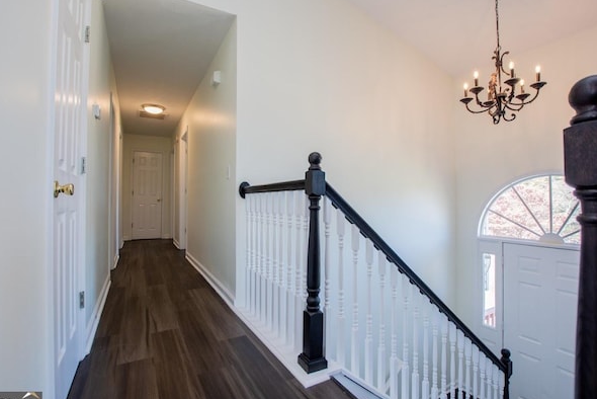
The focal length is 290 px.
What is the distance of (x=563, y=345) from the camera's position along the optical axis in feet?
10.9

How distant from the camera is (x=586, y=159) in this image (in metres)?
0.52

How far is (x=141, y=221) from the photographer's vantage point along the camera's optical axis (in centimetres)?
665

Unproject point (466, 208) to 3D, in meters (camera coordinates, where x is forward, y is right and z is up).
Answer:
(4.26, 2.45, -0.12)

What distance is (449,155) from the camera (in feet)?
14.2

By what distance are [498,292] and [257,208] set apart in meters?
3.62

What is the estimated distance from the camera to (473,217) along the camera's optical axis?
13.7ft

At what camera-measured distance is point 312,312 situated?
156cm

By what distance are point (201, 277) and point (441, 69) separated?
4.30 m

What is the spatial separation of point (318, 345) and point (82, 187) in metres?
1.56

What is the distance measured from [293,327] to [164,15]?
8.86 ft

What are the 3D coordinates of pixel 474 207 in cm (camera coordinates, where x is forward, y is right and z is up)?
(417, 250, -11)

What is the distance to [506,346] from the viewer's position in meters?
3.80

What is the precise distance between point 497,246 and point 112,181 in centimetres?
510

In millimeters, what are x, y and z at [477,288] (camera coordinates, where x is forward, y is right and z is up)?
(4085, 2488, -1231)

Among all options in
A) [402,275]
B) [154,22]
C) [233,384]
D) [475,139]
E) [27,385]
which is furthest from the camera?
[475,139]

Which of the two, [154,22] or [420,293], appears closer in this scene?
[420,293]

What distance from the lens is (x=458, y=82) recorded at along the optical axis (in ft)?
14.3

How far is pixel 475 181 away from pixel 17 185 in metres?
4.70

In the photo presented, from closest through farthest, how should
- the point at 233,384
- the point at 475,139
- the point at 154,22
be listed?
1. the point at 233,384
2. the point at 154,22
3. the point at 475,139

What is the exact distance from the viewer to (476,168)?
4.16 meters

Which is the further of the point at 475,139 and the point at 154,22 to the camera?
the point at 475,139
